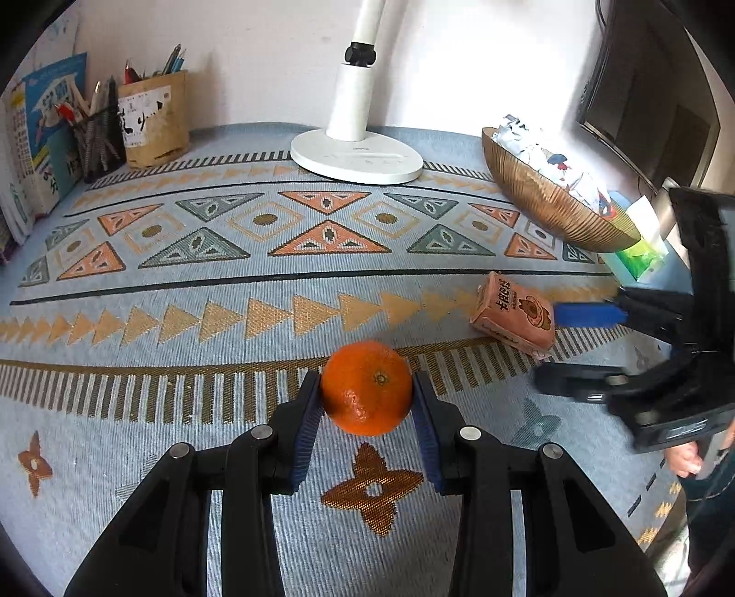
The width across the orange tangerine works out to 3cm.
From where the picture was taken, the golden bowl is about 23cm away.
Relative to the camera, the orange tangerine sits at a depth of 10cm.
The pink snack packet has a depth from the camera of 16cm.
